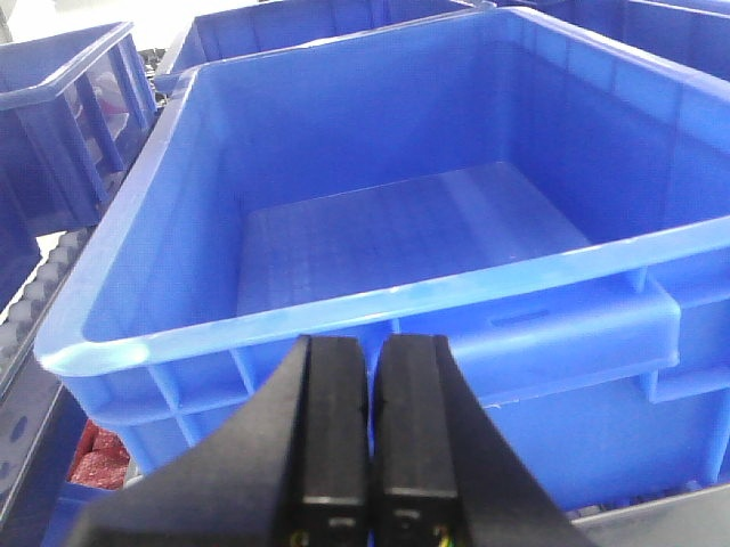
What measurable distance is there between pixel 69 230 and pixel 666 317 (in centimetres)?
65.8

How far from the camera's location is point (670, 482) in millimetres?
255

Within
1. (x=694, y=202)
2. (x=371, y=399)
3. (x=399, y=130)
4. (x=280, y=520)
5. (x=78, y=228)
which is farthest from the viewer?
(x=78, y=228)

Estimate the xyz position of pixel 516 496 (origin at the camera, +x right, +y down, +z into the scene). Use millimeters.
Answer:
(21, 31, 72)

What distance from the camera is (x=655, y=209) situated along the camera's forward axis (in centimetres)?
34.8

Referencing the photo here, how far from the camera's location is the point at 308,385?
0.098 metres

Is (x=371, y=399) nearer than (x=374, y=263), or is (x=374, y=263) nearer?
(x=371, y=399)

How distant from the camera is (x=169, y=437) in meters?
0.220

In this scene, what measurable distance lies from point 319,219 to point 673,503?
0.389m

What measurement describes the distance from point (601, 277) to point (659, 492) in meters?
0.130

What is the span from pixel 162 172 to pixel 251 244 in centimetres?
20.7

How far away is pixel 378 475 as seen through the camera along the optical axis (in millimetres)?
80

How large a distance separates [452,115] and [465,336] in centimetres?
42.2

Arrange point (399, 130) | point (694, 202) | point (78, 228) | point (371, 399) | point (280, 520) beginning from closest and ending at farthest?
point (280, 520) < point (371, 399) < point (694, 202) < point (399, 130) < point (78, 228)

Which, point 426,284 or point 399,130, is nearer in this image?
point 426,284

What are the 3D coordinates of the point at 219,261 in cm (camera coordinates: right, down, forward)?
(-10.6, 1.0, 44.8)

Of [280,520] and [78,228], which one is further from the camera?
[78,228]

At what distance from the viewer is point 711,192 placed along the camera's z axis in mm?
299

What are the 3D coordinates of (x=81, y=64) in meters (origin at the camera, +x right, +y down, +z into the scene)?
(-0.316, -0.215, 0.662)

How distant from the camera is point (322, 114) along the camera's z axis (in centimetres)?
56.3

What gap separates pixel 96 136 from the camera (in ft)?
2.325

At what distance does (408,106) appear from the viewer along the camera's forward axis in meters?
0.568

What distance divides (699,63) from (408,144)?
26.1 centimetres
